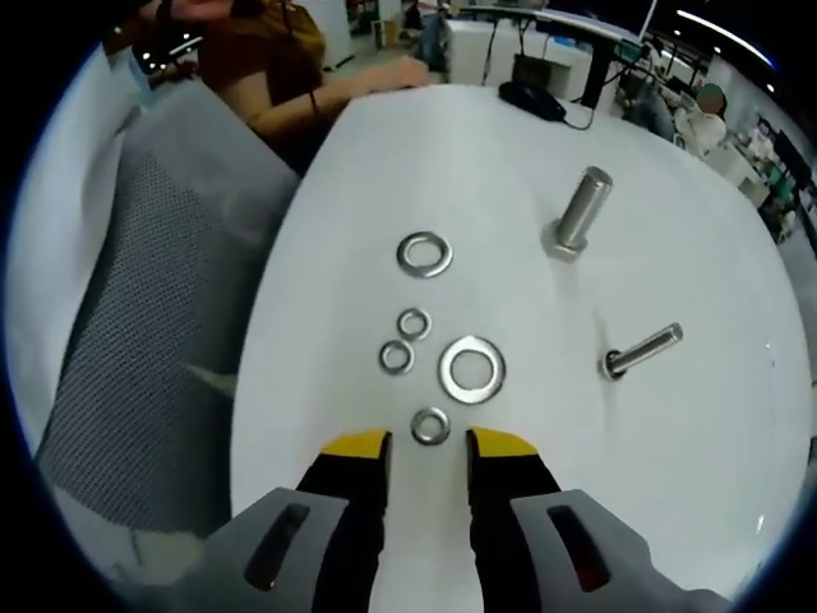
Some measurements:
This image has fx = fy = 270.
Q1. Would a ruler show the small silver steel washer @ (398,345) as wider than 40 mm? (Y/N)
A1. N

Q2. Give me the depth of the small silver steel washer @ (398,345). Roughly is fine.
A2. approx. 147 mm

